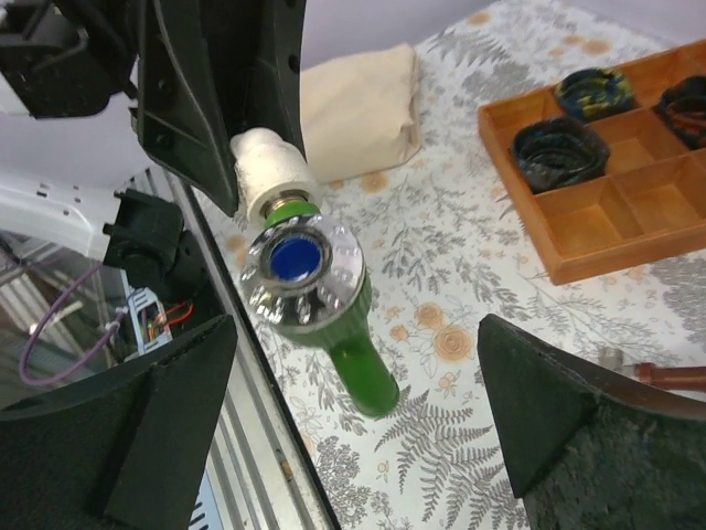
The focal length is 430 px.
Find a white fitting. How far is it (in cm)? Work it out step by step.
Location: (270, 166)
Edges: (240, 181), (304, 162)
Size in the image = √((304 − 240)² + (181 − 162)²) = 67 px
Real size ≈ 3.1 cm
Depth = focal length × real size ÷ size in the image = 430 × 3.1 ÷ 67 = 19.9 cm
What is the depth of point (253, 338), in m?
0.515
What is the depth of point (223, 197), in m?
0.211
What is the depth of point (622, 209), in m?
0.443
